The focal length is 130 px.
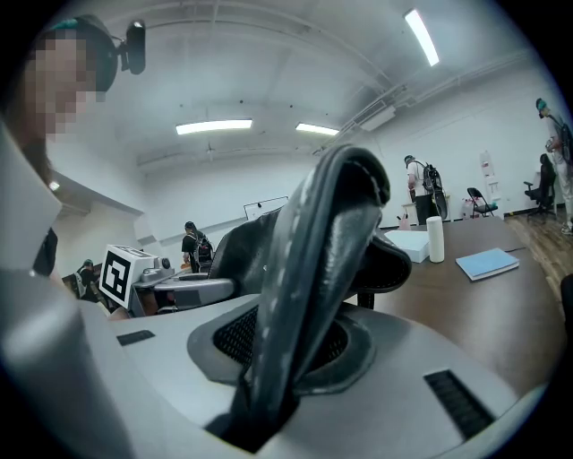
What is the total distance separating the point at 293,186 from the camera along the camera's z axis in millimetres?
3997

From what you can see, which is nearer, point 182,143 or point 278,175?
point 182,143

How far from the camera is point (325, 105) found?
2.57 meters

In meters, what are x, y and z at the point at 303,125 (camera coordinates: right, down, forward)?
(0.357, -2.070, 2.381)

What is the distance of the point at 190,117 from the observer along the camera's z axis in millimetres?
1813

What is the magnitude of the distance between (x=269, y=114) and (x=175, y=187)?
108.84 inches

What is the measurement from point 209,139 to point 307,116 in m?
2.42

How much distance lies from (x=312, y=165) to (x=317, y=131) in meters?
1.74

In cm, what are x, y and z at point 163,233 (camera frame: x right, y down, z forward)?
(-279.1, 16.3, 247.6)

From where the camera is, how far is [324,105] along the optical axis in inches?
101.04

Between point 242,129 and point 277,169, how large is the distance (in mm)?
1514

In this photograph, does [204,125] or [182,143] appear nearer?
[204,125]

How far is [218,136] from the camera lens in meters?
2.56

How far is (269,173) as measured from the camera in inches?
145.77

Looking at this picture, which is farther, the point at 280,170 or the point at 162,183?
the point at 280,170

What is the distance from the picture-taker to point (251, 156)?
3513 mm

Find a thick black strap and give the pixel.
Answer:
(313,261)

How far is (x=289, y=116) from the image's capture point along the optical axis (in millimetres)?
2735
